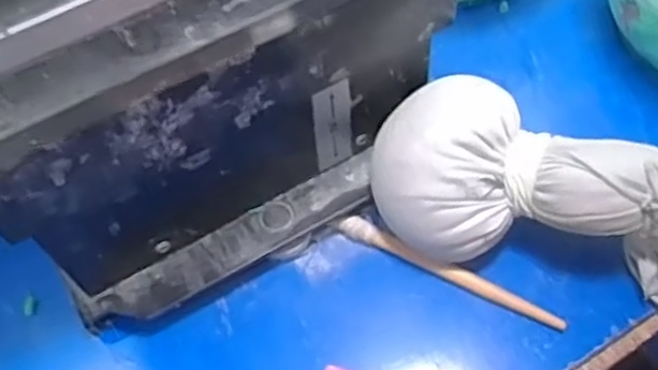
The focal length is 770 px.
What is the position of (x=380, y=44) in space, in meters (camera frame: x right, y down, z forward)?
(0.017, -0.046, 0.252)

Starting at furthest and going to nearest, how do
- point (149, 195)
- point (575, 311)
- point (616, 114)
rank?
point (616, 114) → point (575, 311) → point (149, 195)

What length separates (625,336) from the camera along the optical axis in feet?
0.931

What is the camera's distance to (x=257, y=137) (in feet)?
0.858

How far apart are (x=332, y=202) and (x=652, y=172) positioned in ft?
0.386

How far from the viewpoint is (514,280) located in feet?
0.966

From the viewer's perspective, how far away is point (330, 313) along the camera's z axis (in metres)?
0.292

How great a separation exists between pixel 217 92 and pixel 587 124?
177 millimetres

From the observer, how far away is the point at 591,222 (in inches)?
10.31

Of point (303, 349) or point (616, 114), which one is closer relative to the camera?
point (303, 349)

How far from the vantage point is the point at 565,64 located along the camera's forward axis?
34.3 cm

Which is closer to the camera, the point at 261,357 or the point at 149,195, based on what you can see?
the point at 149,195

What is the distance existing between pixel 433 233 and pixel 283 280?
6.4 centimetres

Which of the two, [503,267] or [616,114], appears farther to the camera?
[616,114]

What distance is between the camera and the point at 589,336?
281 millimetres

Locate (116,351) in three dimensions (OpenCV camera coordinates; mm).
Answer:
(-79, 62, 292)

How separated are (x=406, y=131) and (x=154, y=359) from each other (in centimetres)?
12.6

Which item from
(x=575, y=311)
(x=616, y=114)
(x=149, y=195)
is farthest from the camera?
(x=616, y=114)

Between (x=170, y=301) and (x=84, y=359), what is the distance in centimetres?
4.1

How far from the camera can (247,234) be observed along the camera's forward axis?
0.294 metres

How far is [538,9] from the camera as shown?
0.358 meters

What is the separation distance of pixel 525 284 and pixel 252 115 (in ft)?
0.416

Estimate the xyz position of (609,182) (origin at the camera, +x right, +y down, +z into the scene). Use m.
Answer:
(0.095, -0.001, 0.255)
